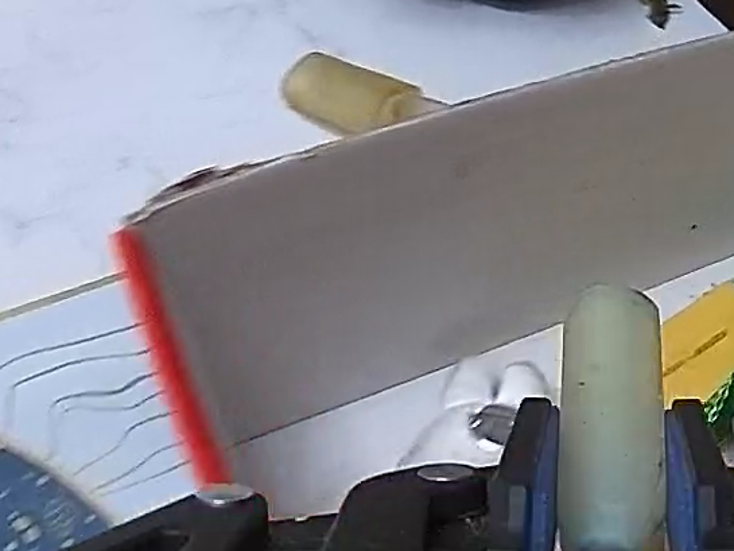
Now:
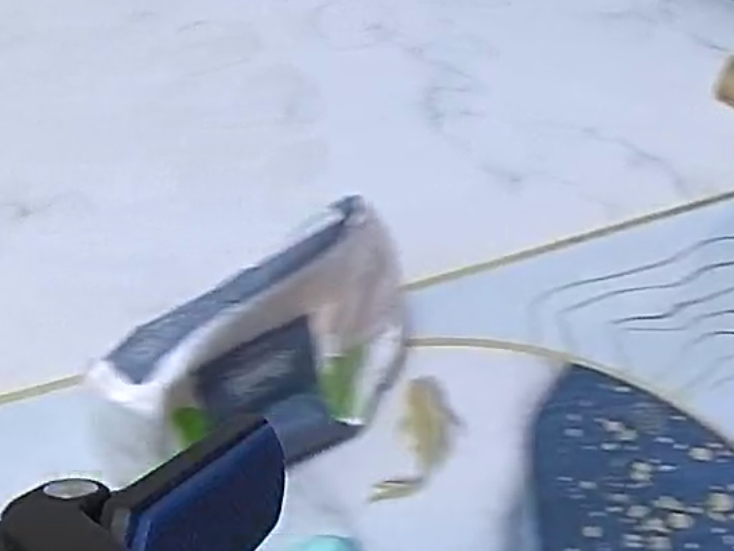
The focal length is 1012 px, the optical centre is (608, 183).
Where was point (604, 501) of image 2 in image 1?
out of view
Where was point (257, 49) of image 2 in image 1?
out of view
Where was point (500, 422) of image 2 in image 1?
out of view
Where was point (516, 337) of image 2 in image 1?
out of view
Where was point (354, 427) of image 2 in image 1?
out of view
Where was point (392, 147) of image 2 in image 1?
out of view
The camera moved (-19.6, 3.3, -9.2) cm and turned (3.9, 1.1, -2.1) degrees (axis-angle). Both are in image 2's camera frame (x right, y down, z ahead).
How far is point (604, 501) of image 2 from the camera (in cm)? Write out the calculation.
Match in image 1: out of view, so can't triangulate
Depth: about 32.4 cm
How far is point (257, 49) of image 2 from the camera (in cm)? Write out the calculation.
Match in image 1: out of view, so can't triangulate
Depth: about 46.6 cm
